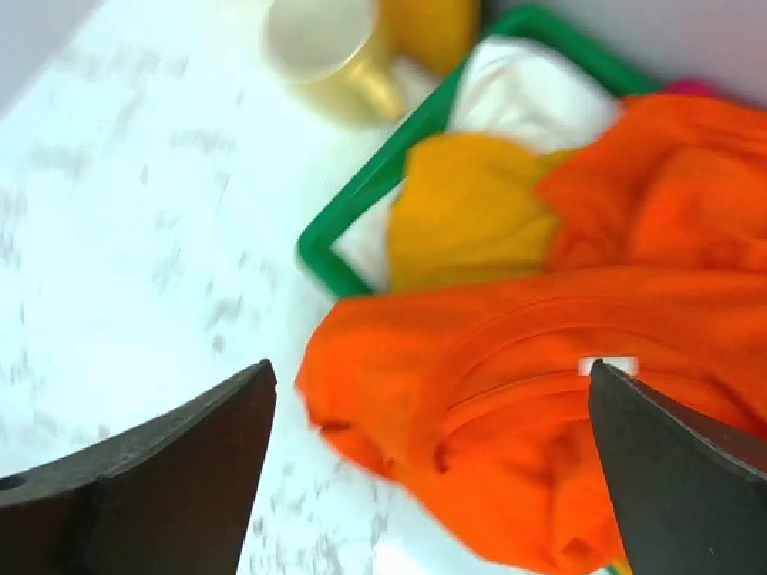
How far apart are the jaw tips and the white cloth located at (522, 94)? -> around 288mm
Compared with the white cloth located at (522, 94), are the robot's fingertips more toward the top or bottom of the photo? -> bottom
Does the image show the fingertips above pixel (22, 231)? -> no
